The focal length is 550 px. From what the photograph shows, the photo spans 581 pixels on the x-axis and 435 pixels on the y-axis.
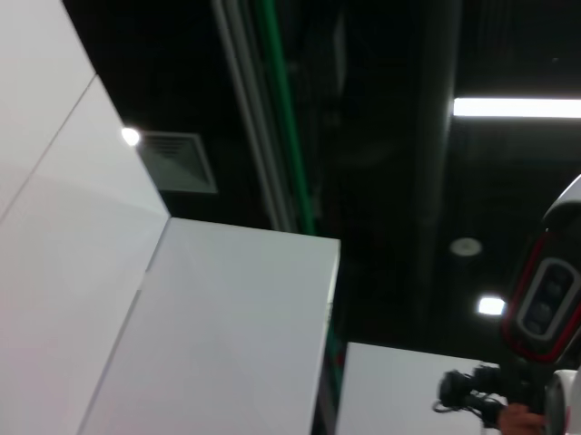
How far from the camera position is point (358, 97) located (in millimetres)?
3038

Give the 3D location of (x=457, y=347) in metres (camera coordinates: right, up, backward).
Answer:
(1.465, -1.079, -4.708)

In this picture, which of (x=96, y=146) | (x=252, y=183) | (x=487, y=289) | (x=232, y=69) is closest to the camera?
(x=96, y=146)

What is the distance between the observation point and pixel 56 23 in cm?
86.7

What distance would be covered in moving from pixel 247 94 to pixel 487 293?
257.3cm

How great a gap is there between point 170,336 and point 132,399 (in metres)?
0.133

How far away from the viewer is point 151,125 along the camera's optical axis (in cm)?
319.4

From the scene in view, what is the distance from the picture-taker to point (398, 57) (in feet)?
9.296

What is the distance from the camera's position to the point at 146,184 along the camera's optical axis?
3.861ft

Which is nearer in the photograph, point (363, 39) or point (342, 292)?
point (363, 39)

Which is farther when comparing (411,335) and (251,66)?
(411,335)

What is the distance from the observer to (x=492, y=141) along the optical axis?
3216 mm

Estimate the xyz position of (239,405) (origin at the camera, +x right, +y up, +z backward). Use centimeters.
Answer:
(-8.0, -32.8, -98.3)

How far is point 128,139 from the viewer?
3.612 ft

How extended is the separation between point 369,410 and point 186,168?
2.282 metres

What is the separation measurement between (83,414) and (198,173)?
2.541m

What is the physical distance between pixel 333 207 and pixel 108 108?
276.6 centimetres

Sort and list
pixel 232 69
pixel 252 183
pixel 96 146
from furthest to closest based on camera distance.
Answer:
1. pixel 252 183
2. pixel 232 69
3. pixel 96 146

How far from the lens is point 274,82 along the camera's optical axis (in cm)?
277.4

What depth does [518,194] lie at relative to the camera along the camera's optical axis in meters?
3.491

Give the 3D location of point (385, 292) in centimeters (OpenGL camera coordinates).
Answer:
(79.0, -56.5, -433.8)

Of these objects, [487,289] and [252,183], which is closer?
[252,183]

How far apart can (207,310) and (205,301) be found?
0.074 ft
